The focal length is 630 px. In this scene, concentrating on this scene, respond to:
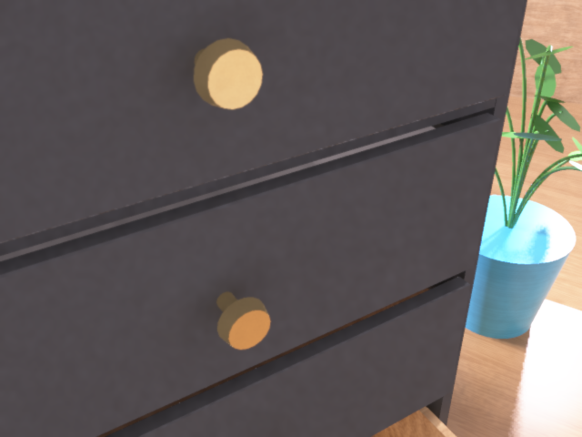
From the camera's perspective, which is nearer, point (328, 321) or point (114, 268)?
point (114, 268)

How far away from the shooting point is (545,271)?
712 millimetres

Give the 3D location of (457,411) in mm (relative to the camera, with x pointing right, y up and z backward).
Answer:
(183, -212, -694)

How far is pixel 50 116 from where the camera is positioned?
0.800ft

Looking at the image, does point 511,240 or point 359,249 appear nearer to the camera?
point 359,249

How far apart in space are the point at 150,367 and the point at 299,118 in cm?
15.1

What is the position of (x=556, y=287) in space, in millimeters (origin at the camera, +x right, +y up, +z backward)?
(964, -249, -2287)

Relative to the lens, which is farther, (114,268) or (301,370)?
(301,370)

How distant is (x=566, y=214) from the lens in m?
2.697

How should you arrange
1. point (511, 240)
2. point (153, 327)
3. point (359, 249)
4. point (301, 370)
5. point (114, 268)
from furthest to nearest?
point (511, 240)
point (301, 370)
point (359, 249)
point (153, 327)
point (114, 268)

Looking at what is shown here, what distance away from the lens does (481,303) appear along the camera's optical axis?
0.760 metres

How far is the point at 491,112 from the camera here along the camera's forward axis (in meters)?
0.409

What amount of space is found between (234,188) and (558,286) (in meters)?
2.034

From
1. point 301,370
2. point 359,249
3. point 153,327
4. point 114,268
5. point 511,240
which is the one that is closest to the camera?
point 114,268

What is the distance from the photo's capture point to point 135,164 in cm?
27.3

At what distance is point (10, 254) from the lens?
0.473m

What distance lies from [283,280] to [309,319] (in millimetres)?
42

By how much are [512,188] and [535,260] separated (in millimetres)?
89

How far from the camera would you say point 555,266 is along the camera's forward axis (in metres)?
0.714

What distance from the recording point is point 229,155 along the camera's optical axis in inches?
11.71

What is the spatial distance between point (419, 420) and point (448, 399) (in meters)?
0.033

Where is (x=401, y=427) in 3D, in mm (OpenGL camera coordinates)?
(105, -198, -597)

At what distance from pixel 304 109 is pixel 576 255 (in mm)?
2415
